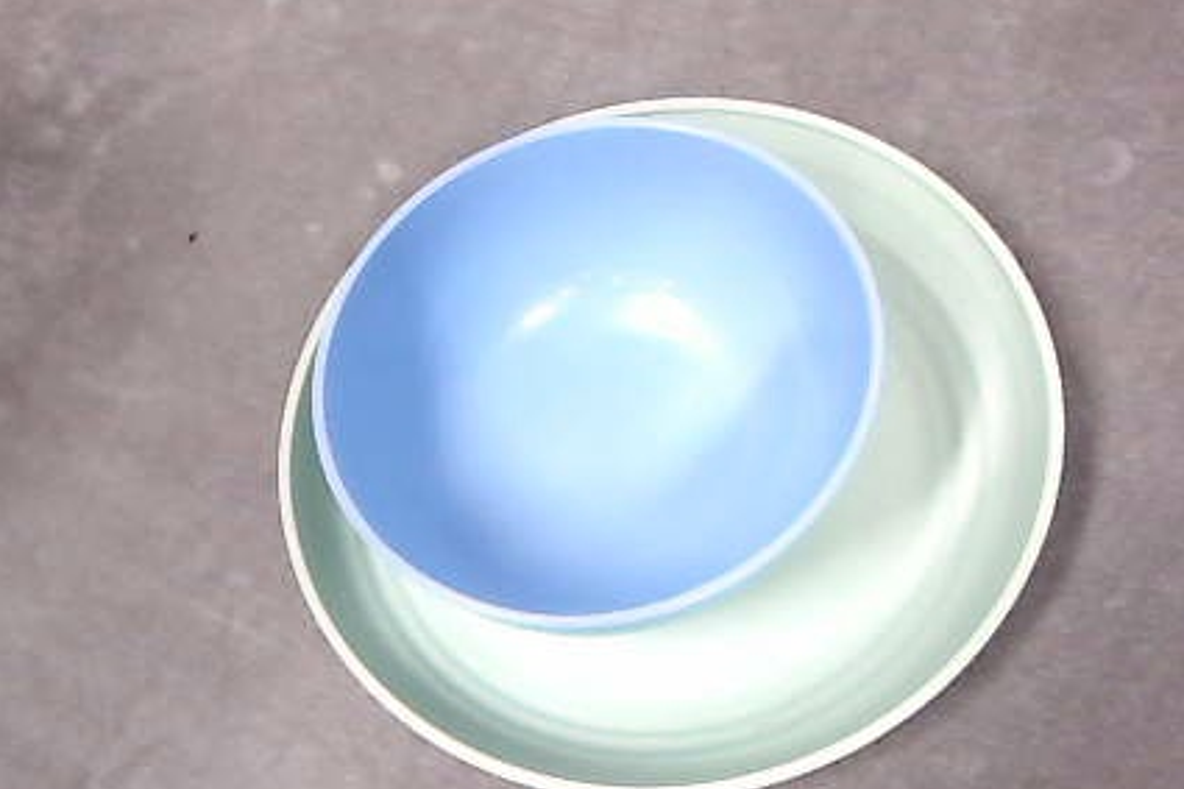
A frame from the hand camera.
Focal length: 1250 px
Give me the range from the camera to the blue bowl located at (597, 363). I need it in centimeters.
~37.1 cm.
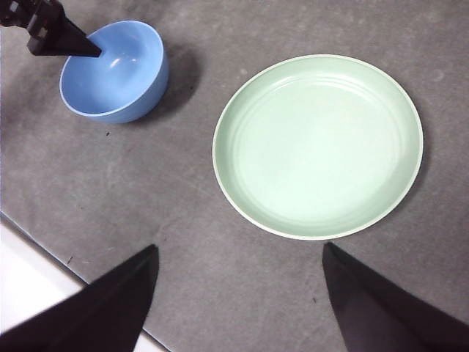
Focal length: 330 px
Give me the range from the camera to the blue bowl located at (114, 87). I need it in centimeters.
~44.8 cm.
